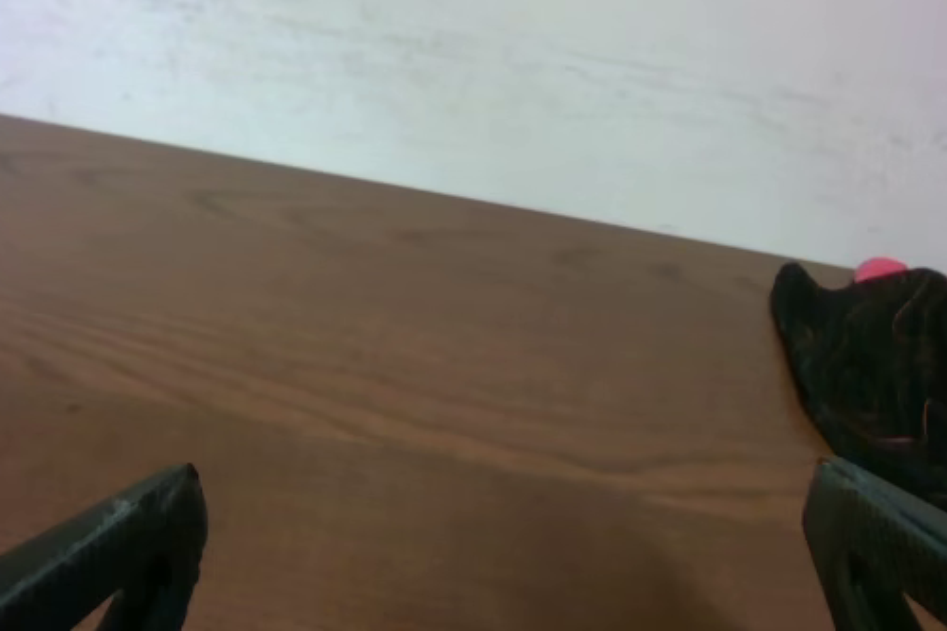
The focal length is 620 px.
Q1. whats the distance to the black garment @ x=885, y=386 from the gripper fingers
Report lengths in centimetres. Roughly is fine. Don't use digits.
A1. forty centimetres

